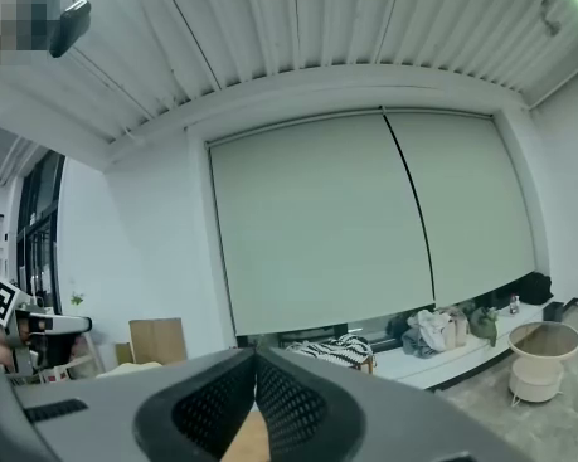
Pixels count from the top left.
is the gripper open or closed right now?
closed, the fingers are touching

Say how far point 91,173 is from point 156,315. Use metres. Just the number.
2.05

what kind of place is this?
an indoor room with white walls

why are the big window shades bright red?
they aren't red, the shades are a pale greenish white.

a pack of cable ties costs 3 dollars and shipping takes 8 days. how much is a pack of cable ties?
a pack of cable ties costs 3 dollars.

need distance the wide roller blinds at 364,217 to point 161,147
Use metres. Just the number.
2.02

